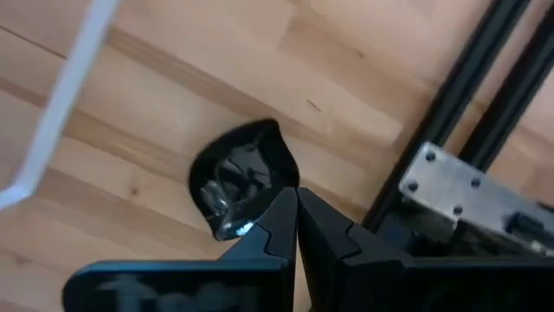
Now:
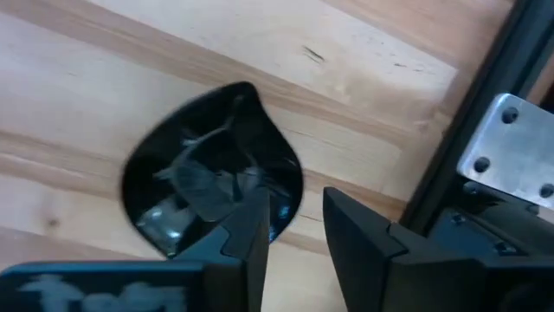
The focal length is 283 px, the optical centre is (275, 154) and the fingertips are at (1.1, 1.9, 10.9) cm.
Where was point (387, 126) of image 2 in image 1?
[357, 156]
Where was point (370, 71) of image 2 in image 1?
[349, 121]
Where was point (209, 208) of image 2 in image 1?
[240, 193]
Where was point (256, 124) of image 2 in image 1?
[275, 145]
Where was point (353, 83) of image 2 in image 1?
[337, 127]
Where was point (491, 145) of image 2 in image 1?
[419, 174]
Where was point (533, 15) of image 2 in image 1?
[449, 97]
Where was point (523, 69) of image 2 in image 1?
[440, 129]
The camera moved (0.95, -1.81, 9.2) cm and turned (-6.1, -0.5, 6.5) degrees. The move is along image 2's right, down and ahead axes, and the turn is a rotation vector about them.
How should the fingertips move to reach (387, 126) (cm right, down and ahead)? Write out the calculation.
Match in image 1: (357, 156)
Lens distortion: small
With the camera's turn undone = (357, 156) rotated by (6.1, 0.5, -6.5) degrees = (358, 116)
Disparity in x = 358 - 387 = -29 px
Pixels from centre = 358 - 275 = 83 px
Depth = (focal length · move right - pixels from centre · move ahead) / disparity = (283 · 0.95 - 83 · 9.2) / (-29) = (268.85 - 763.6) / (-29) = -494.75 / (-29) = 17.1 cm
Right of the camera = (x - centre x) · depth / focal length = (387 - 275) · 17.1 / 283 = 6.8 cm
Down from the camera = (y - centre y) · depth / focal length = (126 - 154) · 17.1 / 283 = -1.7 cm
From the fingertips = (right, down, depth) - fingertips = (6.8, -1.7, 17.1) - (1.1, 1.9, 10.9) = (5.7, -3.6, 6.2) cm
Between the fingers? no
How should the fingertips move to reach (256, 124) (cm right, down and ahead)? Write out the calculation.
Match in image 1: (275, 145)
Lens distortion: small, but there's too little parallax to triangulate reliably
Depth by eye ≈ 15.5 cm
Right of the camera = (x - centre x) · depth / focal length = (256 - 275) · 15.5 / 283 = -1.0 cm
Down from the camera = (y - centre y) · depth / focal length = (124 - 154) · 15.5 / 283 = -1.6 cm
From the fingertips = (right, down, depth) - fingertips = (-1.0, -1.6, 15.5) - (1.1, 1.9, 10.9) = (-2.1, -3.5, 4.6) cm
Between the fingers? no
